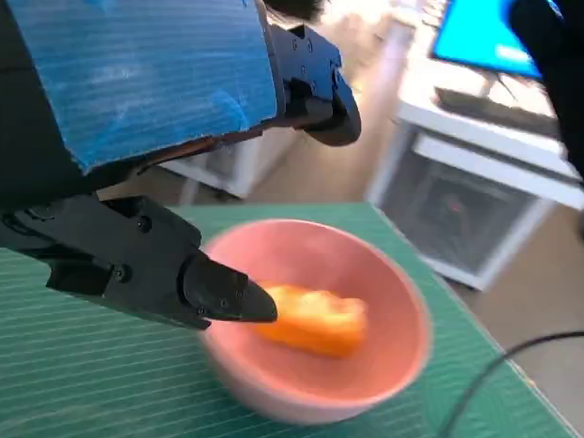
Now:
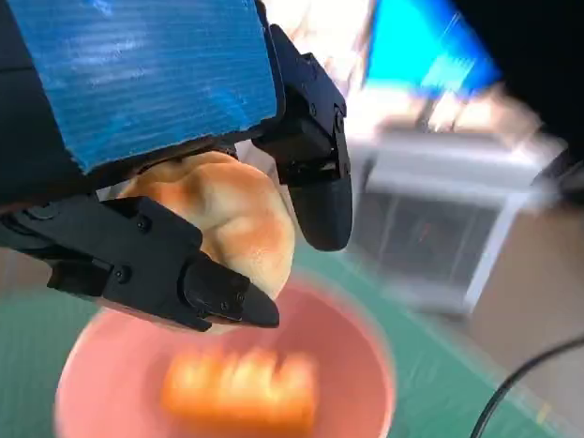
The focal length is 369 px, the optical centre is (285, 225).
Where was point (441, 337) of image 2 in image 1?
[462, 306]
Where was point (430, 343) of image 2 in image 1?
[452, 310]
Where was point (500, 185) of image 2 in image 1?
[537, 177]
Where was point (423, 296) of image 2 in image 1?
[438, 269]
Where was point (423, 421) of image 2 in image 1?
[438, 366]
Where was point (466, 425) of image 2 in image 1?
[471, 374]
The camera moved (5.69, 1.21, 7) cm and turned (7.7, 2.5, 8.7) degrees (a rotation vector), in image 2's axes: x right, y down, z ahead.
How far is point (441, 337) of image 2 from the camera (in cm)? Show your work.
Match in image 1: (462, 306)
Lens distortion: small
Corrected for the turn = (462, 306) rotated by (-7.7, -2.5, -8.7) degrees = (462, 330)
Disparity in x = 462 - 441 = 21 px
Pixels from centre = 462 - 285 = 177 px
Depth = (focal length * move right - pixels from centre * move ahead) / disparity = (369 * 5.69 - 177 * 7) / 21 = (2099.61 - 1239) / 21 = 860.61 / 21 = 41.0 cm
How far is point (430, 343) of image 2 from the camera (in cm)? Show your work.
Match in image 1: (452, 310)
Lens distortion: small
Corrected for the turn = (452, 310) rotated by (-7.7, -2.5, -8.7) degrees = (453, 336)
Disparity in x = 453 - 430 = 23 px
Pixels from centre = 453 - 285 = 168 px
Depth = (focal length * move right - pixels from centre * move ahead) / disparity = (369 * 5.69 - 168 * 7) / 23 = (2099.61 - 1176) / 23 = 923.61 / 23 = 40.2 cm
